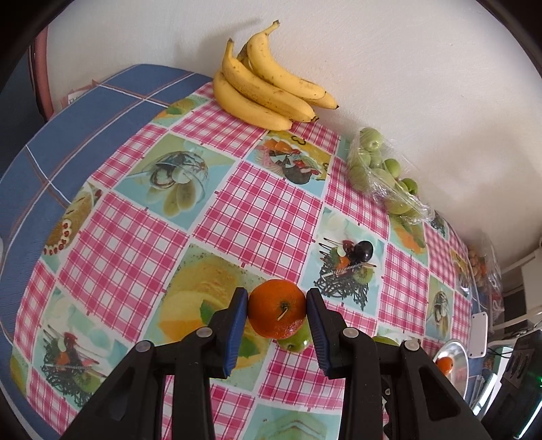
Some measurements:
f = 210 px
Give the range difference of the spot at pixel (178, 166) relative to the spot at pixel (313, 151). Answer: -9.7 cm.
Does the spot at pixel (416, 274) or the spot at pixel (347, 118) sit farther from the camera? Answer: The spot at pixel (347, 118), by depth.
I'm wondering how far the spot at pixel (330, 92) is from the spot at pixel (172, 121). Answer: Close to 28.8 cm.
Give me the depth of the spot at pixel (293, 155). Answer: Close to 30.7 cm.
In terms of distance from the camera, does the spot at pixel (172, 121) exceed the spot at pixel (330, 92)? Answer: no
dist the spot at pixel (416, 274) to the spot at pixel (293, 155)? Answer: About 29.0 cm.
